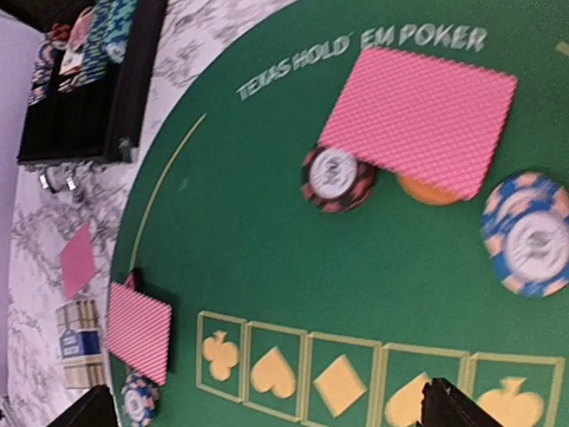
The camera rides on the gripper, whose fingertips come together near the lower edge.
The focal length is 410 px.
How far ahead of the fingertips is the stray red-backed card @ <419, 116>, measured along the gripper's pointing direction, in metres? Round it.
The stray red-backed card @ <419, 116>: 0.12 m.
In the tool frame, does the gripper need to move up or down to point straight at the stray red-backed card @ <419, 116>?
Move up.
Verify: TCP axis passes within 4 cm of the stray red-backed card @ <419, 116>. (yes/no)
No
